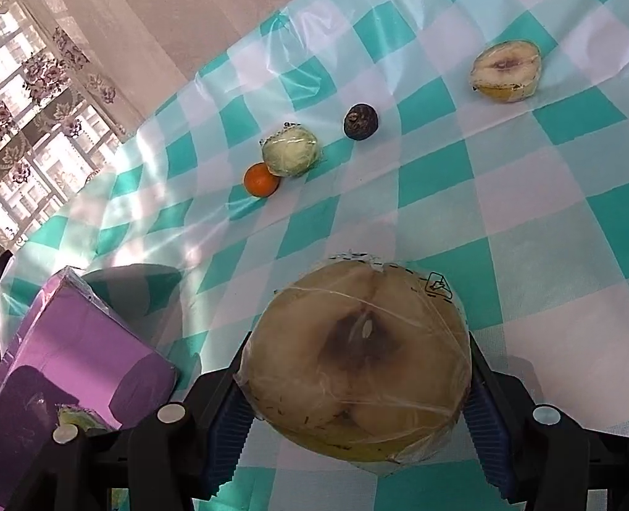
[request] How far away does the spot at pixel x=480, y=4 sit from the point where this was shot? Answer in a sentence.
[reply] In camera coordinates, the spot at pixel x=480, y=4 has a depth of 28.1 cm.
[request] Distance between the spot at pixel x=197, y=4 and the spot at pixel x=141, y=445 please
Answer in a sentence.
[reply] The spot at pixel x=141, y=445 lies at a distance from the spot at pixel x=197, y=4 of about 112.1 cm.
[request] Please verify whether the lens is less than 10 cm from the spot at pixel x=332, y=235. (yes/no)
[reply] no
